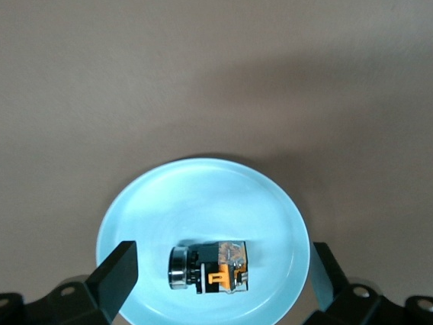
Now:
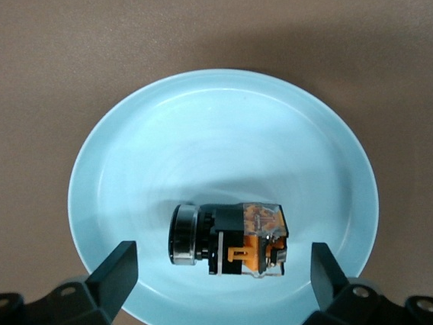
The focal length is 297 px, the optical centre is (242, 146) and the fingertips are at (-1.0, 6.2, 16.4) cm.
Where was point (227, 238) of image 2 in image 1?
[207, 267]
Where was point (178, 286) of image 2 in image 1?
[176, 308]
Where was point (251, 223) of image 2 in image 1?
[223, 255]
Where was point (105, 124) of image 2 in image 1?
[123, 196]
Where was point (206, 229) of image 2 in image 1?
[193, 262]
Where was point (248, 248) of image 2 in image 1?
[222, 273]
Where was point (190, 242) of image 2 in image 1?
[182, 273]
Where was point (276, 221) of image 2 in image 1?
[240, 253]
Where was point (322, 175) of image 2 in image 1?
[274, 224]
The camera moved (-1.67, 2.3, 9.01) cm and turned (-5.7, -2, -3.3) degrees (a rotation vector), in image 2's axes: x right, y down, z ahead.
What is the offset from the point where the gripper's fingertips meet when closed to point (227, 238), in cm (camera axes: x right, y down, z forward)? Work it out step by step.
Match in image 1: (207, 267)
Lens distortion: small
Corrected for the turn = (207, 267) rotated by (5.7, 2, 3.3) degrees = (213, 232)
Disparity in x = 213 - 227 = -14 px
Pixels from centre = 213 - 242 = -29 px
Depth = (focal length * move right - pixels from centre * move ahead) / disparity = (297 * (-1.67) - (-29) * 9.01) / (-14) = (-495.99 - (-261.29)) / (-14) = -234.7 / (-14) = 16.8 cm
Right of the camera = (x - centre x) * depth / focal length = (227 - 242) * 16.8 / 297 = -0.8 cm
Down from the camera = (y - centre y) * depth / focal length = (238 - 146) * 16.8 / 297 = 5.2 cm
From the fingertips = (right, down, depth) - fingertips = (-0.8, 5.2, 16.8) - (-1.0, 6.2, 16.4) = (0.2, -1.0, 0.4) cm
Between the fingers? yes
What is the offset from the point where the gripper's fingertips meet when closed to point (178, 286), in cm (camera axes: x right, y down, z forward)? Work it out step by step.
Match in image 1: (176, 308)
Lens distortion: small
Corrected for the turn = (176, 308) rotated by (5.7, 2, 3.3) degrees = (182, 267)
Disparity in y = 267 - 286 = -19 px
Pixels from centre = 267 - 146 = 121 px
Depth = (focal length * move down - pixels from centre * move ahead) / disparity = (297 * 2.3 - 121 * 9.01) / (-19) = (683.1 - 1090.21) / (-19) = -407.11 / (-19) = 21.4 cm
Right of the camera = (x - centre x) * depth / focal length = (178 - 242) * 21.4 / 297 = -4.6 cm
Down from the camera = (y - centre y) * depth / focal length = (286 - 146) * 21.4 / 297 = 10.1 cm
From the fingertips = (right, down, depth) - fingertips = (-4.6, 10.1, 21.4) - (-1.0, 6.2, 16.4) = (-3.6, 3.9, 5.0) cm
Between the fingers? no
